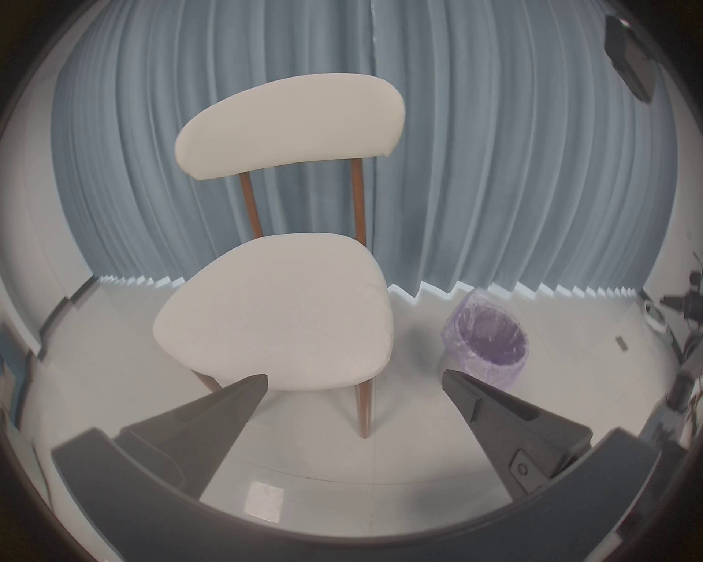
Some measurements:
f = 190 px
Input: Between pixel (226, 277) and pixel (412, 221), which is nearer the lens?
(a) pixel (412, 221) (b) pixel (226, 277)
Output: (b) pixel (226, 277)
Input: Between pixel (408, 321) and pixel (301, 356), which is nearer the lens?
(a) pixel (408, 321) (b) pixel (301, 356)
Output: (b) pixel (301, 356)
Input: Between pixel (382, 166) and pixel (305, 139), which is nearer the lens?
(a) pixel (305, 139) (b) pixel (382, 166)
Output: (a) pixel (305, 139)
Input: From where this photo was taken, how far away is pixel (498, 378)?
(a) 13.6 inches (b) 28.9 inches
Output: (a) 13.6 inches
